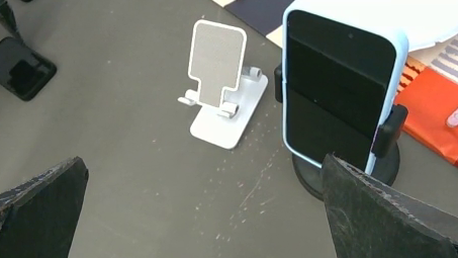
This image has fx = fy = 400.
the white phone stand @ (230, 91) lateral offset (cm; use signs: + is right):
2.3
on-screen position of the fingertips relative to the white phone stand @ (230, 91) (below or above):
below
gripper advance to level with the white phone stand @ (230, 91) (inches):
8.6
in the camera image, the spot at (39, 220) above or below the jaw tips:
below
